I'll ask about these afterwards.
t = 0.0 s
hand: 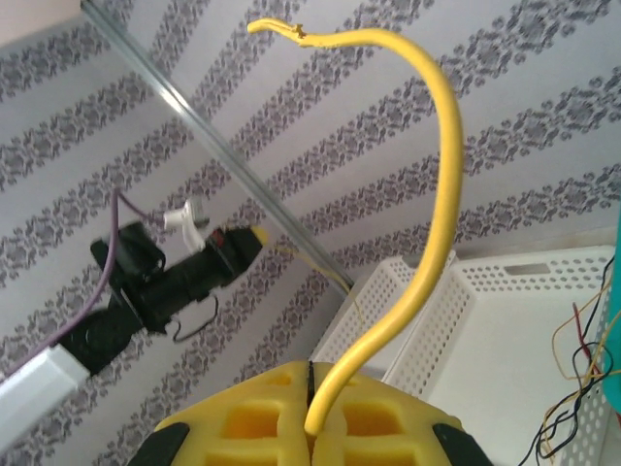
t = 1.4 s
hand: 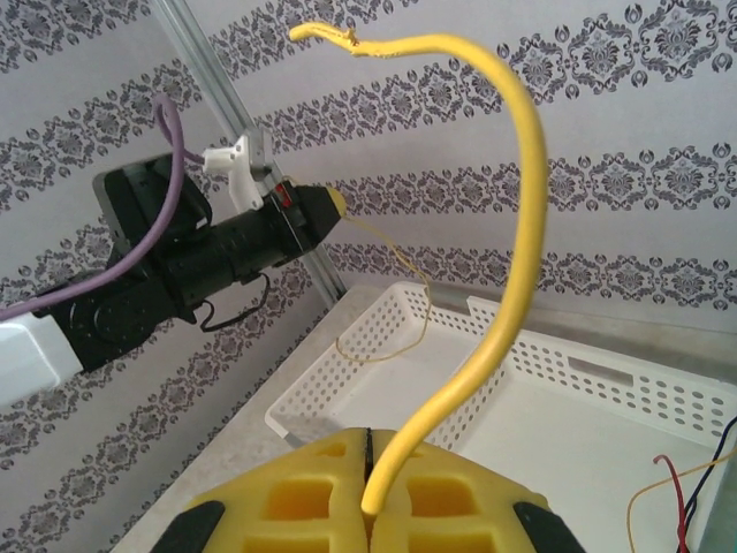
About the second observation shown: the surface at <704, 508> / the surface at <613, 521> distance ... 7 centimetres
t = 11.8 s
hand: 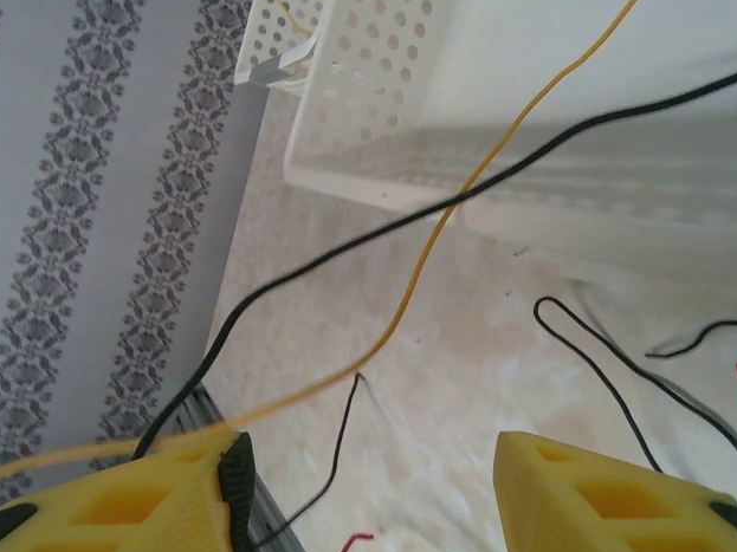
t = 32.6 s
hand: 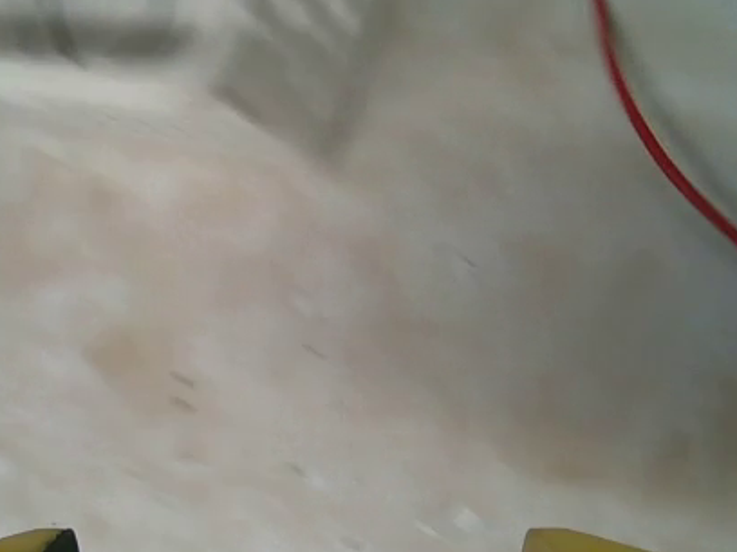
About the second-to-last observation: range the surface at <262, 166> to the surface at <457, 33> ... 36 centimetres
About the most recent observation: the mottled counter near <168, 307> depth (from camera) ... 25 centimetres
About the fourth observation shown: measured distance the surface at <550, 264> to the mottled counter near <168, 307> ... 13 centimetres
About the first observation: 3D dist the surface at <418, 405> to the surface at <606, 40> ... 58 centimetres
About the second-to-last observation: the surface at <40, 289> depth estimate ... 59 centimetres
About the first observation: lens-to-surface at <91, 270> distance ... 77 centimetres
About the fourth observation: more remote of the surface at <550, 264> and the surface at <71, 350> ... the surface at <71, 350>
